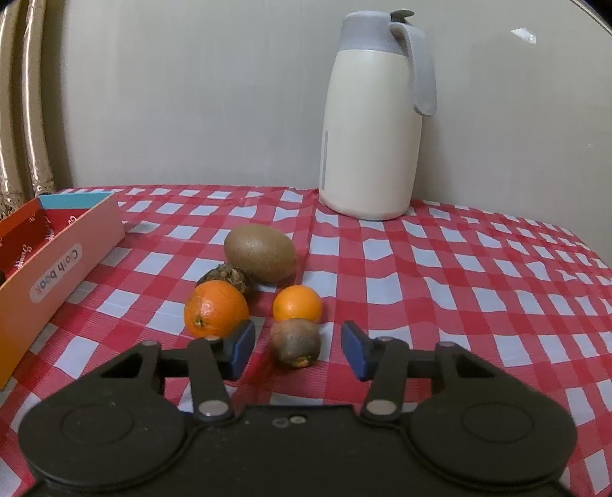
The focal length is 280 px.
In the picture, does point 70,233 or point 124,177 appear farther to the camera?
point 124,177

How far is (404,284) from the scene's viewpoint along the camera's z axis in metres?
0.228

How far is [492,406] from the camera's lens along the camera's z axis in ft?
0.161

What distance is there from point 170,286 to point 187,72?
390 mm

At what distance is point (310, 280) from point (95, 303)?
0.631ft

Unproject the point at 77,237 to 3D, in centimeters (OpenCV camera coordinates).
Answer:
(-20.7, -2.0, 20.7)

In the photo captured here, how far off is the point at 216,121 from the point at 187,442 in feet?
1.600

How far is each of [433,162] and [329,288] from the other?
1.070 ft

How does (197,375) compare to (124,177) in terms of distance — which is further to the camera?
(124,177)

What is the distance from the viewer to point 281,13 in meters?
0.323

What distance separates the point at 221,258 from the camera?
0.876 ft

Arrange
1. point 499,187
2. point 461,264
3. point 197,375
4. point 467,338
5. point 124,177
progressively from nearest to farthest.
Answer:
point 197,375
point 467,338
point 461,264
point 499,187
point 124,177

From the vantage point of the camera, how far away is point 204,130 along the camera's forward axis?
17.40 inches

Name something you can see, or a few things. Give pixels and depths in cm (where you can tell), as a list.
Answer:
- dark wrinkled fruit (228, 278)
- grey lid (368, 33): 23.8 cm
- small brown fruit (295, 342): 15.3 cm
- large kiwi (260, 258): 21.0 cm

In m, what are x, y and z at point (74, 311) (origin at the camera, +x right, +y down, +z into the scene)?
(-0.194, 0.046, 0.186)

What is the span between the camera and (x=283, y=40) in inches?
13.71

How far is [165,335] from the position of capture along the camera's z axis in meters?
0.181

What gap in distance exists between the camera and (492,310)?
21.0 centimetres
